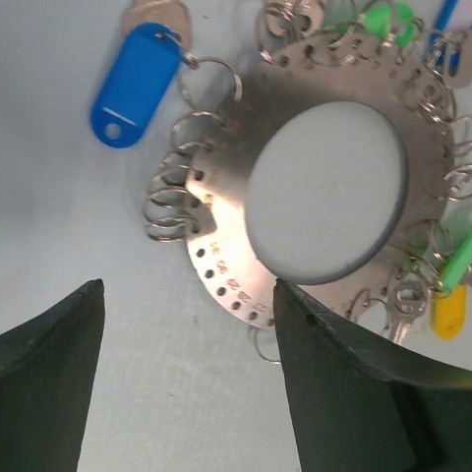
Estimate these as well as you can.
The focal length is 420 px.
How about the blue tag at pixel (147, 63), does it exceed 4 cm across?
Answer:
no
Before I go further, how long is the blue tag at pixel (147, 63) (cm)? Leave out the unit.
Answer:
4.8
Which is nearer to us in this shot, the blue tag at pixel (147, 63) or the green-tagged key at pixel (460, 263)?
Answer:
blue tag
Find the distance between the yellow tag at pixel (448, 307) and the camera. Use cm. Leave out the unit.
Answer:
23.6
